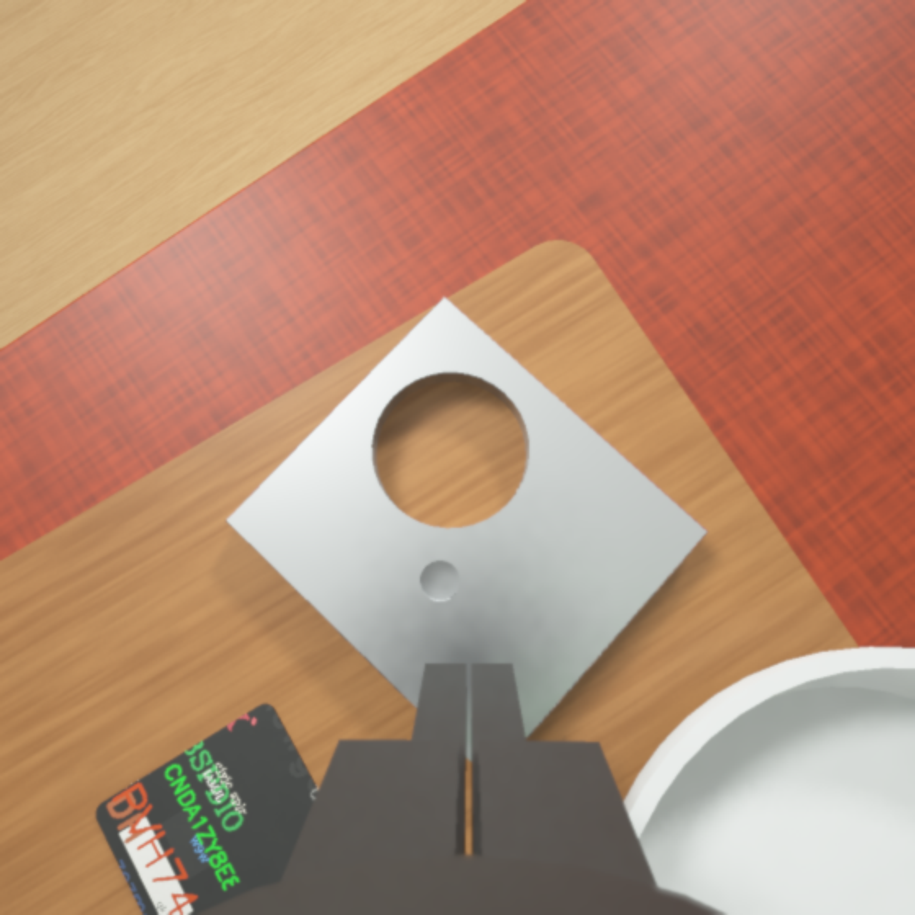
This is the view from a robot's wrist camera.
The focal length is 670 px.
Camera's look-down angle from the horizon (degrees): 82
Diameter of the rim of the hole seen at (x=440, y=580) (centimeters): 1.1
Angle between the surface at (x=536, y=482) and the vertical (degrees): 90
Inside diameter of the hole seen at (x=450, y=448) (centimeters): 4.3
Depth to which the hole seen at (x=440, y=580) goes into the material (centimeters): 0.4
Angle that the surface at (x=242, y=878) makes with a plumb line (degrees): 90
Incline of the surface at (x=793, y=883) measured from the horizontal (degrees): 0
